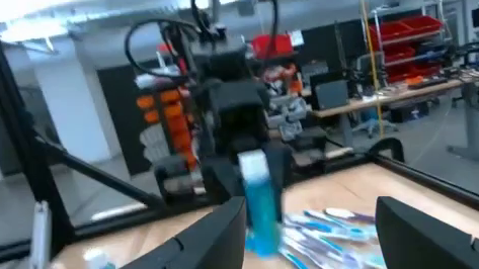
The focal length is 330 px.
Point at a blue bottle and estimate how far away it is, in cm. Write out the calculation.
Pixel: (253, 166)
Edge pixels: (254, 151), (270, 255)
Apparent size = √((270 − 254)² + (255 − 151)²) = 105 px
True size ≈ 9.3 cm
Depth = focal length × true size / apparent size = 330 × 9.3 / 105 = 29.2 cm
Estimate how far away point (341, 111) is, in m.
2.38
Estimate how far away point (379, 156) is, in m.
0.80
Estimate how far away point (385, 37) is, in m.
4.91
